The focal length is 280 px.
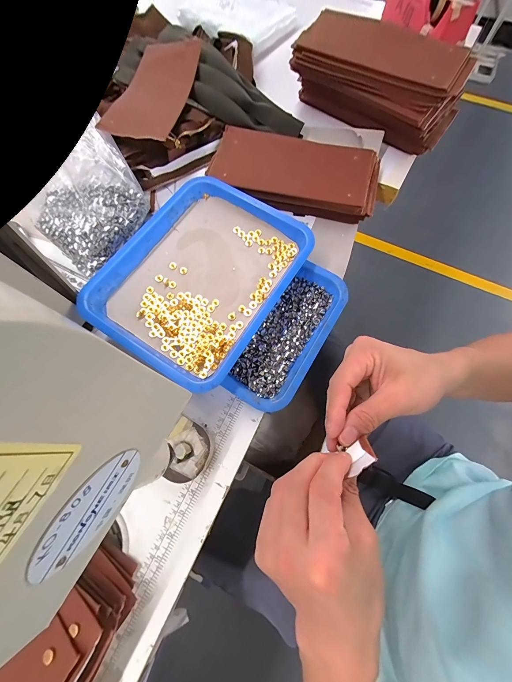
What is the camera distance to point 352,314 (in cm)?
141.7

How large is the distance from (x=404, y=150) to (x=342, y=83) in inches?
5.93

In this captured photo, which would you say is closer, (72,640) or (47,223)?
(72,640)

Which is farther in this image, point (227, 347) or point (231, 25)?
point (231, 25)

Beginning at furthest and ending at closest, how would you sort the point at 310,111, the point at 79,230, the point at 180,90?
the point at 310,111
the point at 180,90
the point at 79,230

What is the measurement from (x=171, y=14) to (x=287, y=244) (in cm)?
66.6

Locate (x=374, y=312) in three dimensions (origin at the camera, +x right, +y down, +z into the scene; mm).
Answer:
(580, -139, 1374)

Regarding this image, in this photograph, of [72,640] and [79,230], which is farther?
[79,230]

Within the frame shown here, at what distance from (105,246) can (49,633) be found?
448 mm

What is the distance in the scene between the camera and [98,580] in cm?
30.4

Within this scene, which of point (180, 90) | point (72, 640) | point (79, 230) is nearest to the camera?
point (72, 640)

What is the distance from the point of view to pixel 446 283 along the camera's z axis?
47.49 inches

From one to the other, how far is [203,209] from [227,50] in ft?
1.183

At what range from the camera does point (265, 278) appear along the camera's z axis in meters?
0.407

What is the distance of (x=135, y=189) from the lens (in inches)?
17.19

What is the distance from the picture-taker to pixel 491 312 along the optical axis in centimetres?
119.4

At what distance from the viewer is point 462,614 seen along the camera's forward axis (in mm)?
231

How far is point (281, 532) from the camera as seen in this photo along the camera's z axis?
7.65 inches

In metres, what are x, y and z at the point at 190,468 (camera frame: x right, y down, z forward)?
(-0.077, 0.151, 0.332)

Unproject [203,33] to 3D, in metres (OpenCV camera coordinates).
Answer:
(-0.109, -0.637, 0.584)

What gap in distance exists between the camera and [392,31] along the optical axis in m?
0.447

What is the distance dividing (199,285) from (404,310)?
119.9cm

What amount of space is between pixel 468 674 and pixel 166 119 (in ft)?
2.287
